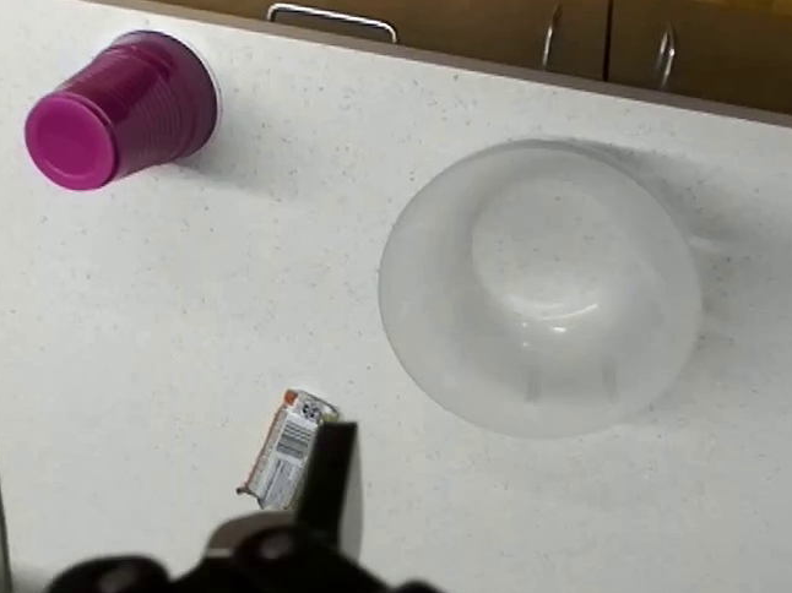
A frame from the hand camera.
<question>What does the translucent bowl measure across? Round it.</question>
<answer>0.19 meters.</answer>
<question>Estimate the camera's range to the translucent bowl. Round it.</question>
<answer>0.65 meters.</answer>
